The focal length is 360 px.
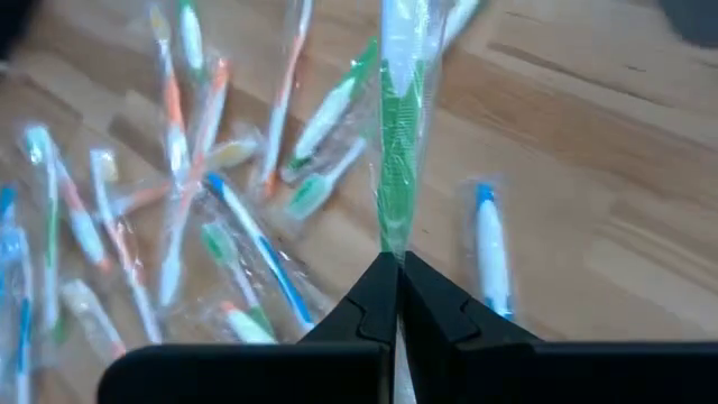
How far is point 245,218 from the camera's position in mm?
236

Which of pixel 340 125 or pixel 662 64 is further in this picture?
pixel 340 125

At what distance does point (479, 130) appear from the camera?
0.20 meters

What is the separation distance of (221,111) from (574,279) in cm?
25.3

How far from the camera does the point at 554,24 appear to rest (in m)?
0.20

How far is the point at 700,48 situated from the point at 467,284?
0.518ft

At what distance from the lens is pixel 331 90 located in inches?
9.50

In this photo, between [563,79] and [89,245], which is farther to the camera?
[89,245]

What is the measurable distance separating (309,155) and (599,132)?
0.16m

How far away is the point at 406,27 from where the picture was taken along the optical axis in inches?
3.96

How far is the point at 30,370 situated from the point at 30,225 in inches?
4.92

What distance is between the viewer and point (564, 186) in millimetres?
182

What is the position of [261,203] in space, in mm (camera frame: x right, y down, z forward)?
(-70, 2, 245)

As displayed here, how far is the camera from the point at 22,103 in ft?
1.22

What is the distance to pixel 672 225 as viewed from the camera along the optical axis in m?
0.16

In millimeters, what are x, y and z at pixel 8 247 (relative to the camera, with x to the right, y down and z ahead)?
(-315, 41, 317)

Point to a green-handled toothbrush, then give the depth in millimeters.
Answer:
(397, 168), 104 millimeters
